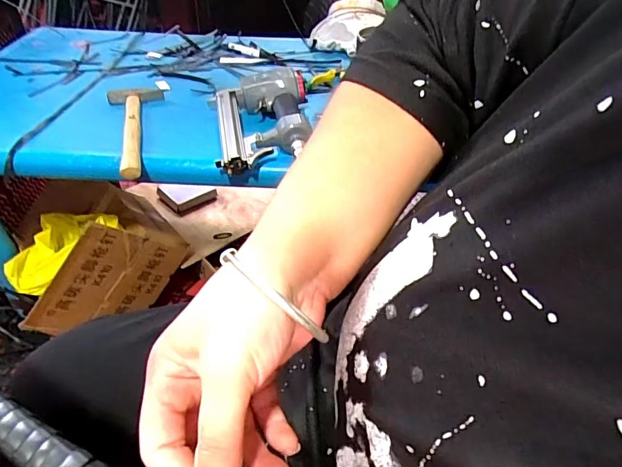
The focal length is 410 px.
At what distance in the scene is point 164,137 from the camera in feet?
2.240

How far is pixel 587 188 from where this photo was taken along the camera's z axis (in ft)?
0.456

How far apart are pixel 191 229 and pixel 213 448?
935 millimetres

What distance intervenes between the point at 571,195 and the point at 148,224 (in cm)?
88.2

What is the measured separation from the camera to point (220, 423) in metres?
0.168

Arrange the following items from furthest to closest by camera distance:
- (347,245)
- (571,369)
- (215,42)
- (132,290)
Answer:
1. (215,42)
2. (132,290)
3. (347,245)
4. (571,369)

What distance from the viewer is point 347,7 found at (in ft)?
6.551

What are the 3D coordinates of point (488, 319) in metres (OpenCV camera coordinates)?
(0.064, 0.031, 0.148)

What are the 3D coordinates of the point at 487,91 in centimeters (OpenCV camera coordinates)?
(9.8, -7.9, 22.9)

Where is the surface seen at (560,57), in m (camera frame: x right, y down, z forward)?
(0.110, -0.078, 0.181)

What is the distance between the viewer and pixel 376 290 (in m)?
0.191

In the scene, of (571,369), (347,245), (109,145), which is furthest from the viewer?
(109,145)

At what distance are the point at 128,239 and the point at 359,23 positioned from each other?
1.596 m

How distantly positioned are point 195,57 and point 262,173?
0.498 meters

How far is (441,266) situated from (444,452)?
0.068 m

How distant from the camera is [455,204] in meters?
0.181

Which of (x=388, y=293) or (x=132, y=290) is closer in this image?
(x=388, y=293)

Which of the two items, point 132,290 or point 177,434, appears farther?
point 132,290

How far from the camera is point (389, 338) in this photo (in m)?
0.170

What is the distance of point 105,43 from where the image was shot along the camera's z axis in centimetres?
98.5

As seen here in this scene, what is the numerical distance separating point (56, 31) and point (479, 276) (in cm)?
121.9

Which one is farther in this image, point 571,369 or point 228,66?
point 228,66

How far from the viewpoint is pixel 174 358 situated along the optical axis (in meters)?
0.193
